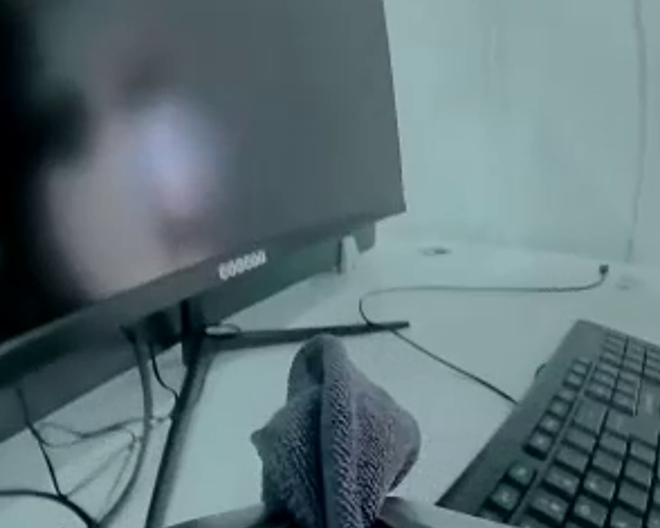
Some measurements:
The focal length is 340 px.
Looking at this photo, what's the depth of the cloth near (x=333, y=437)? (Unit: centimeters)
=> 8.5 centimeters from the camera.
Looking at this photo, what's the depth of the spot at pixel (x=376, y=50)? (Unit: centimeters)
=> 39.1 centimeters from the camera.
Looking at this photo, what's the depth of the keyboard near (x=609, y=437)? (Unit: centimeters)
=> 15.0 centimeters from the camera.
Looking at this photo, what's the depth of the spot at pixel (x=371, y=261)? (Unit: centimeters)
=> 63.6 centimeters from the camera.
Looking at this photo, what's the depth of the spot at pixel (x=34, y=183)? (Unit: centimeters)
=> 12.1 centimeters from the camera.
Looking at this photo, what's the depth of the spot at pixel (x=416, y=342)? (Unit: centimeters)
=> 32.5 centimeters from the camera.
